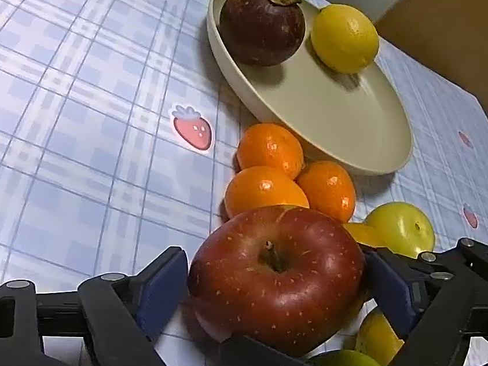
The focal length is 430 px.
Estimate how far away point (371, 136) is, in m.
0.315
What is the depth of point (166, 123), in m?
0.200
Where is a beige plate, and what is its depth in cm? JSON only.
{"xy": [343, 122], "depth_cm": 30.3}
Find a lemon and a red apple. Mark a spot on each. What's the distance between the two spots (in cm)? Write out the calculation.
Lemon: at (346, 38), depth ≈ 33.6 cm
Red apple: at (276, 284), depth ≈ 11.9 cm
Difference in the image plane ≈ 14.1 cm
Depth difference = 33.6 − 11.9 = 21.7 cm
Distance = √(difference in the image plane² + depth difference²) = √(14.1² + 21.7²) = 25.9 cm
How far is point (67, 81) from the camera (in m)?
0.176
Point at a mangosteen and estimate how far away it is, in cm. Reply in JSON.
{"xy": [262, 26], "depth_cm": 26.4}
